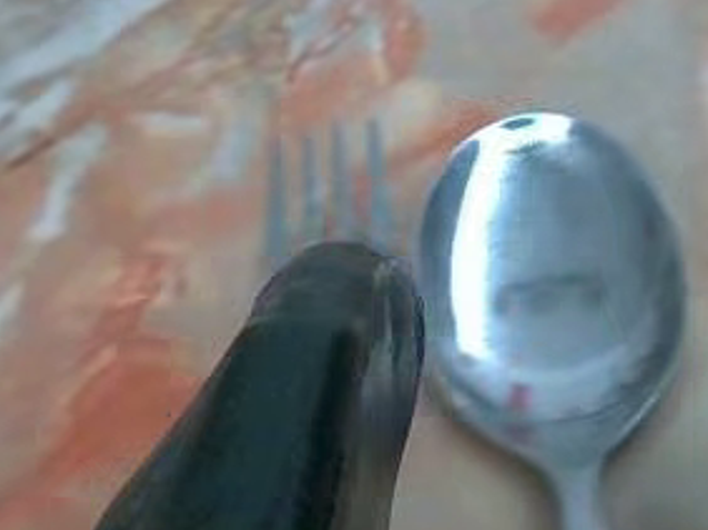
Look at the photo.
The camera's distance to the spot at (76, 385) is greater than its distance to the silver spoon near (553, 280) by 40 mm.
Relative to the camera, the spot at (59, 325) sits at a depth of 188 mm.
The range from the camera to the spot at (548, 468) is 127 mm.
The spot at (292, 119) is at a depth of 212 mm.
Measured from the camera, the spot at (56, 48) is 267 mm away.
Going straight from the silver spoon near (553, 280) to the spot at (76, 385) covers 86 mm.
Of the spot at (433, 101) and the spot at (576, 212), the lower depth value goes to the spot at (576, 212).
